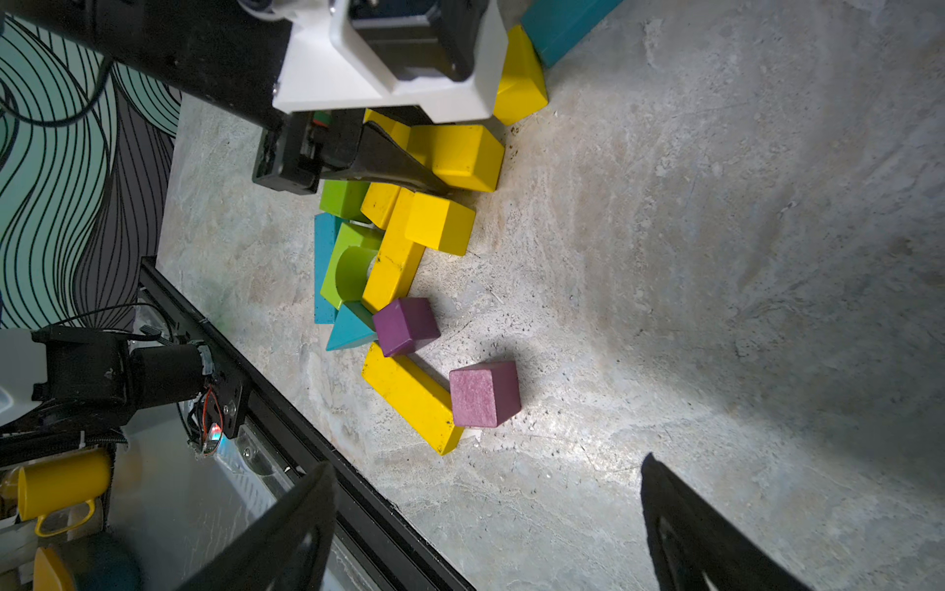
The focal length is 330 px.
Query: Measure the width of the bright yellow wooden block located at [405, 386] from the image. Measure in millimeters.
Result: 34
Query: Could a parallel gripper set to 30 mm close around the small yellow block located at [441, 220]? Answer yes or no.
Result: no
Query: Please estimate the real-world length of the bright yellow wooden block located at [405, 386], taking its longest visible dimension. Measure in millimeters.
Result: 91
